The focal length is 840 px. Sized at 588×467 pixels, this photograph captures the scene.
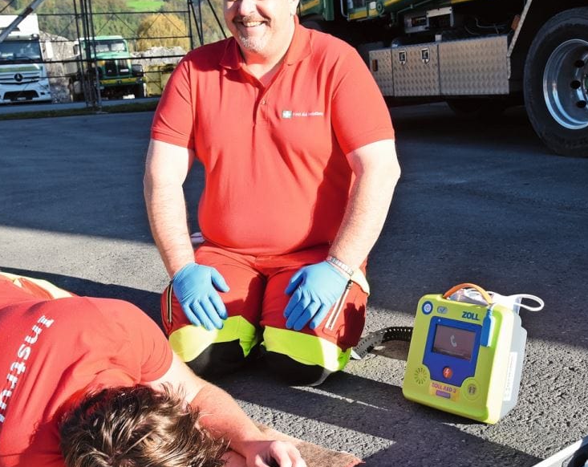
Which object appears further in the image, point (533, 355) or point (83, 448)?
point (533, 355)

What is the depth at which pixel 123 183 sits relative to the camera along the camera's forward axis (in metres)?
7.57

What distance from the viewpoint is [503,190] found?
589 cm

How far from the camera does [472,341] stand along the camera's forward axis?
101 inches

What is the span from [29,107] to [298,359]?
2216cm

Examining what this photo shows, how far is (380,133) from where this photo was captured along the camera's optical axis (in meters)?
3.04

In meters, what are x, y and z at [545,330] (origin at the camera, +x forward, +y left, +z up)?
(3.31, -1.00, -0.39)

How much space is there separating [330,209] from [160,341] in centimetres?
104

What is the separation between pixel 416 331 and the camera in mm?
2713

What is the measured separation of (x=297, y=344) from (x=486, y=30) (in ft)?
20.2

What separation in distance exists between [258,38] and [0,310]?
1.35 m

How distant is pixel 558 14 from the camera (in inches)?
265

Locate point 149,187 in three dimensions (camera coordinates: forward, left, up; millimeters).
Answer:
(3203, 553, 177)

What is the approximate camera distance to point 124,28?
56.6 m

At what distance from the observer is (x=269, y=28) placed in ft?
10.2

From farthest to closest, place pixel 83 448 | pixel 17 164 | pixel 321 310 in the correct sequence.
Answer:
1. pixel 17 164
2. pixel 321 310
3. pixel 83 448

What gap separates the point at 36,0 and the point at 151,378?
20.3 meters

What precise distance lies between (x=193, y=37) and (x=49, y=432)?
21577 millimetres

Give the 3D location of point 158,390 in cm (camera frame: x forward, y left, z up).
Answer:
(217, 35, -41)

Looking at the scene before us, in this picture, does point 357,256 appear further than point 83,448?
Yes

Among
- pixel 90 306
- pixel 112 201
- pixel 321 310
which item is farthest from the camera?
pixel 112 201

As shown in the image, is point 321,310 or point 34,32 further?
point 34,32

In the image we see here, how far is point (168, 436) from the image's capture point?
6.20 ft
